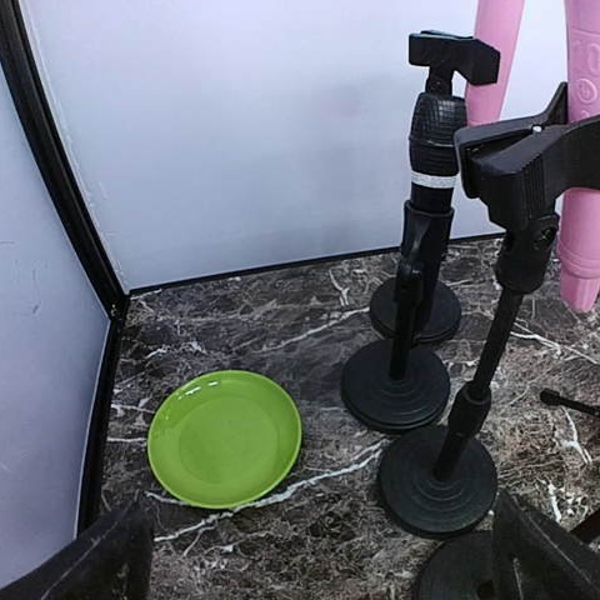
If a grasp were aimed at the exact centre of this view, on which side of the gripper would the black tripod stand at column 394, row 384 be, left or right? right
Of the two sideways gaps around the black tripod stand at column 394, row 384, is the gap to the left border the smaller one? no
